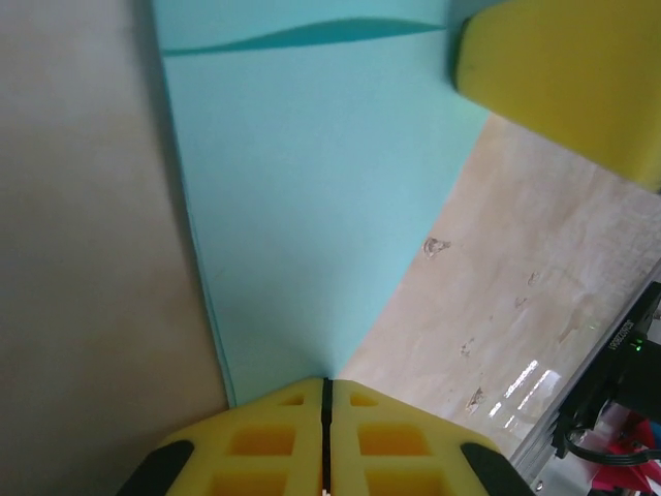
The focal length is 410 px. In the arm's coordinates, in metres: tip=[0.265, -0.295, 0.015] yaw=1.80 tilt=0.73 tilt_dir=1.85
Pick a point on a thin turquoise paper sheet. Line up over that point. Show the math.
Thin turquoise paper sheet: at (326, 134)
Spot straight below the gripper: (320, 394)
Offset right in the picture ≈ -0.001 m
Offset up in the picture ≈ 0.059 m
Picture right, in the arm's axes = (cos(yaw), sin(yaw)) = (cos(1.80), sin(1.80)) = (-0.227, 0.974)
Picture up, in the arm's axes = (-sin(yaw), cos(yaw)) = (-0.974, -0.227)
Move = offset right · picture right + offset up · picture up = -0.001 · (-0.227, 0.974) + 0.059 · (-0.974, -0.227) = (-0.057, -0.014) m
New position = tip + move = (0.265, -0.295) + (-0.057, -0.014) = (0.208, -0.309) m
Length of the move = √((-0.057)² + (-0.014)²) = 0.059 m
Already lined up (within 0.02 m)? 0.059 ≥ 0.02, so no
